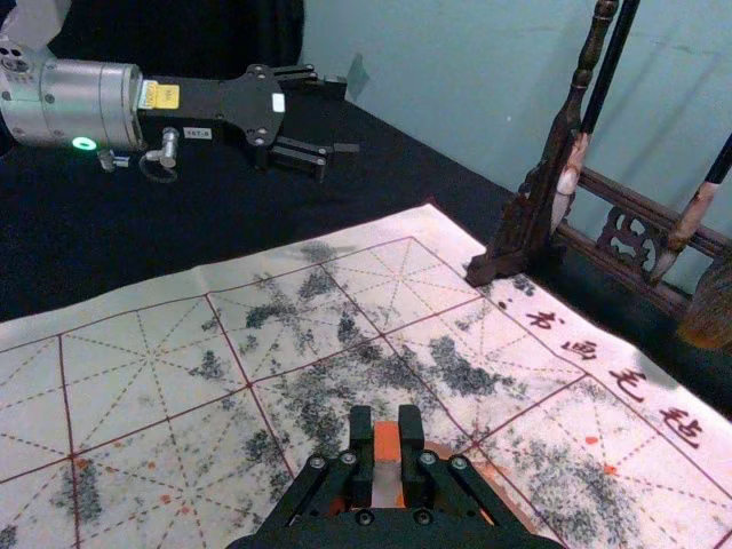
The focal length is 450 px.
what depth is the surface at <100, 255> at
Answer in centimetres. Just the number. 37.9
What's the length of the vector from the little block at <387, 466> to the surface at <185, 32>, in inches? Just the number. 34.3
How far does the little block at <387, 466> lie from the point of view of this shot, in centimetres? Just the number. 14.2
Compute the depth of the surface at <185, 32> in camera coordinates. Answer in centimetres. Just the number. 78.7
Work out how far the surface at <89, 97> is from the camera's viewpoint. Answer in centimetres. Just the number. 27.8
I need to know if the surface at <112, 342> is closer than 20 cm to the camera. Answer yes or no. no
